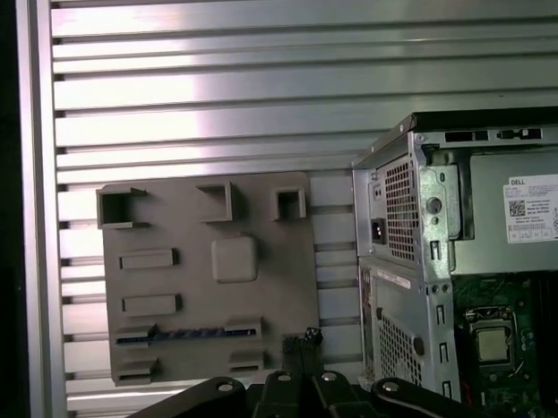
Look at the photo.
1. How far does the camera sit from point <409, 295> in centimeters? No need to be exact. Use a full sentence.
Measured from the camera, point <409, 295> is 23 cm away.
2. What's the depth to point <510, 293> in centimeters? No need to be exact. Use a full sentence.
The range from the camera to point <510, 293> is 36 cm.
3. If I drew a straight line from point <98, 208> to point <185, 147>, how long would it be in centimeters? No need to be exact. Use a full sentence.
A straight line from point <98, 208> to point <185, 147> would be 11 cm long.
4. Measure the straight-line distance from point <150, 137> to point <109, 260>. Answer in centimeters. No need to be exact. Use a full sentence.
The distance of point <150, 137> from point <109, 260> is about 14 cm.
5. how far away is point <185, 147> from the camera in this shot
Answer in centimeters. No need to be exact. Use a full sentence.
Looking through the camera, point <185, 147> is about 38 cm away.
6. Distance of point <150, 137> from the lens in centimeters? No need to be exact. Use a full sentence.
The depth of point <150, 137> is 38 cm.
